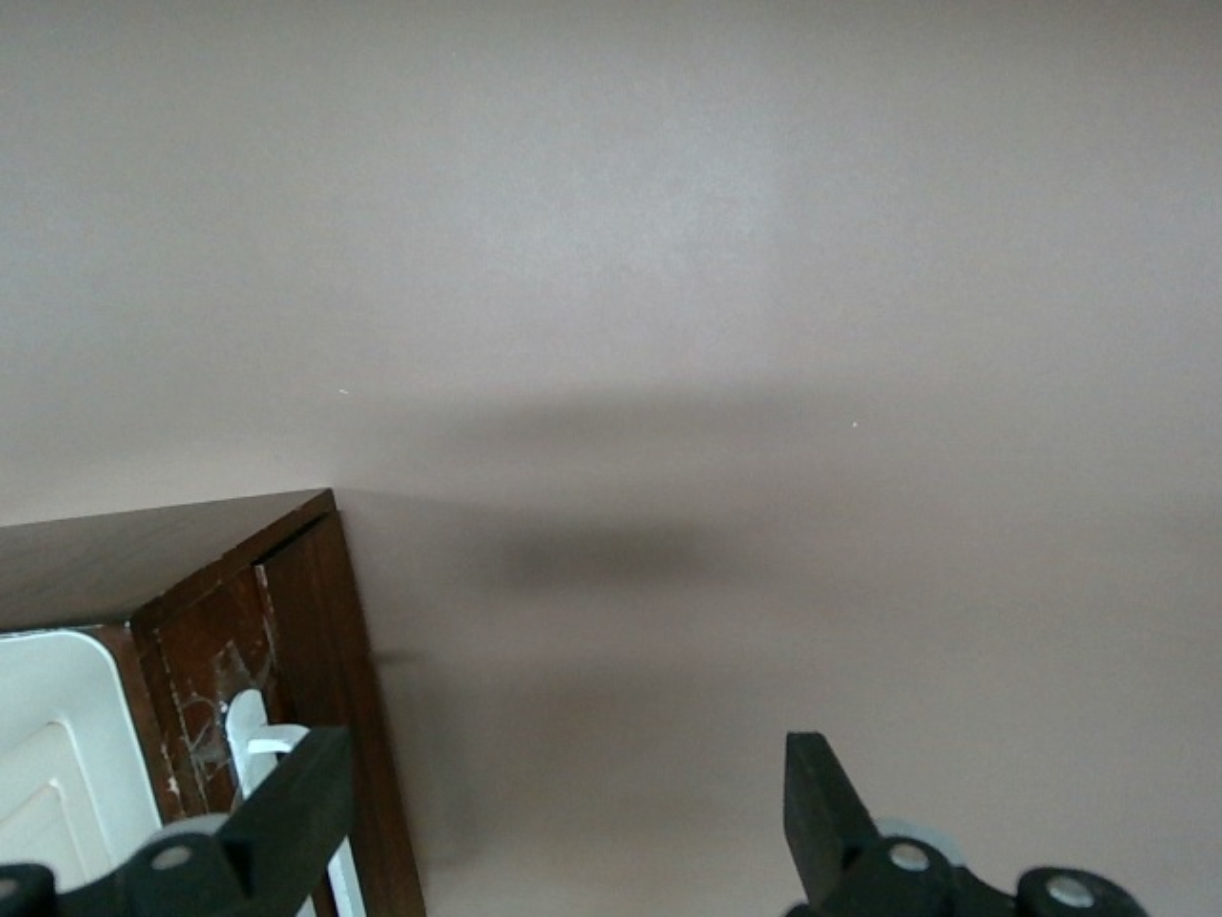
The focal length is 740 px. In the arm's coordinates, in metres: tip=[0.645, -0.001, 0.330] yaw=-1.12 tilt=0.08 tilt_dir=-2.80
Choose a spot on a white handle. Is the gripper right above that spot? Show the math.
White handle: pixel (260, 736)
Spot straight below the gripper: (600, 427)
Gap right in the picture ≈ -0.161 m
Gap up in the picture ≈ -0.117 m
Picture right, in the arm's axes = (cos(yaw), sin(yaw)) = (cos(-1.12), sin(-1.12)) = (0.436, -0.900)
Picture up, in the arm's axes = (-sin(yaw), cos(yaw)) = (0.900, 0.436)
Move = gap right × picture right + gap up × picture up = -0.161 × (0.436, -0.900) + (-0.117) × (0.900, 0.436) = (-0.175, 0.094) m
New position = tip + move = (0.645, -0.001) + (-0.175, 0.094) = (0.470, 0.093) m
Distance to move = √((-0.175)² + 0.094²) = 0.199 m
Lined up (within 0.02 m)? 0.199 ≥ 0.02, so no
